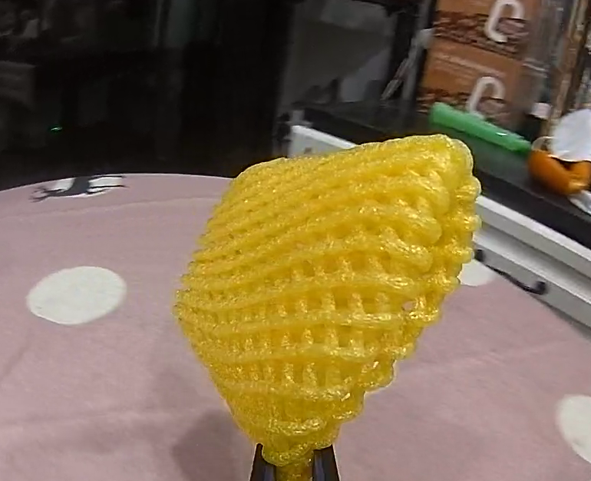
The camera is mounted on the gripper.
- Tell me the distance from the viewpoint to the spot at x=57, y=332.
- 10.5 in
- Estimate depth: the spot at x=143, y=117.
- 52.2 in
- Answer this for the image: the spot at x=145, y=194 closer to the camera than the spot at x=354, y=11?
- Yep
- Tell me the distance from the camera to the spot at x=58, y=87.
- 47.3 in
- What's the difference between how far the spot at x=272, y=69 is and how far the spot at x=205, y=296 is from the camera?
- 42.9 in
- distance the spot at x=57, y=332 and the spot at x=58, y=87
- 46.8 in
